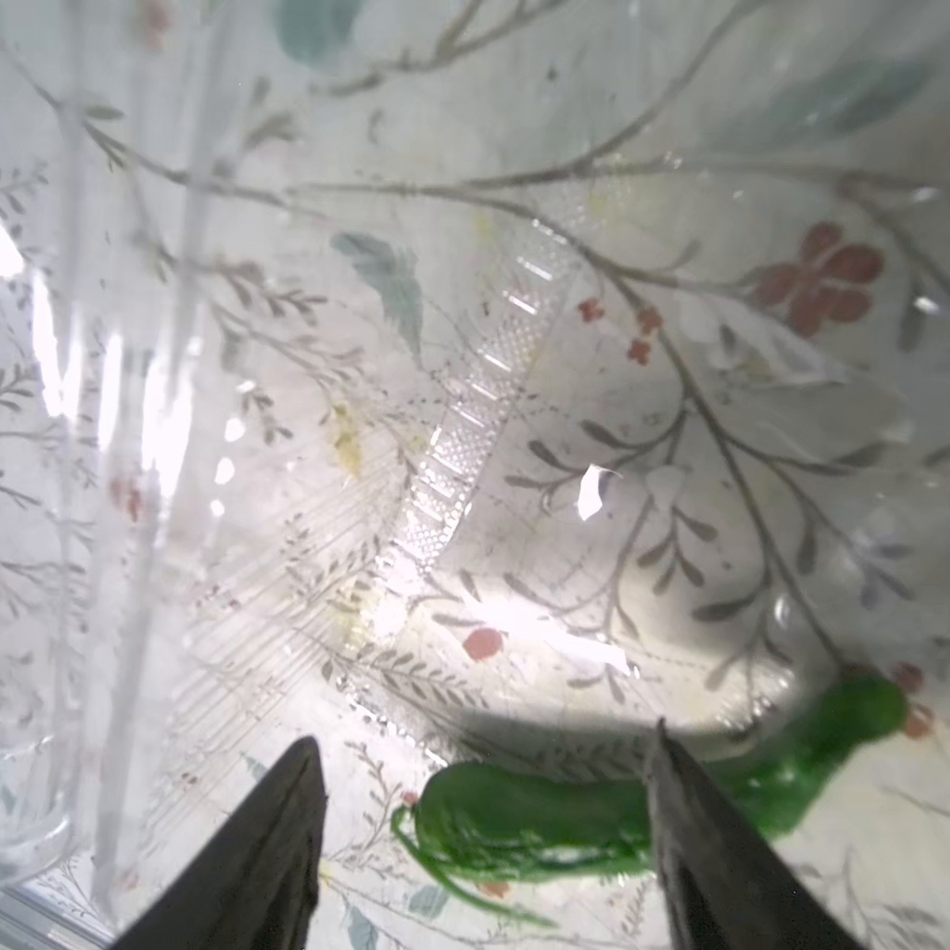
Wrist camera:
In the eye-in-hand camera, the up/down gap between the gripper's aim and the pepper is 0.040 meters down.
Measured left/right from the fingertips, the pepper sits 0.002 meters to the right.
